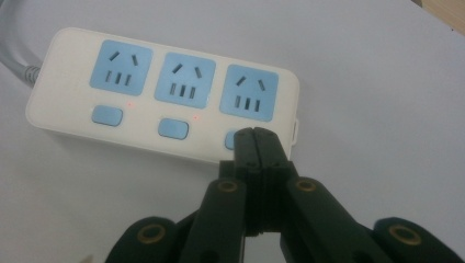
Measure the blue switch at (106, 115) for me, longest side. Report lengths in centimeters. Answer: 1.7 cm
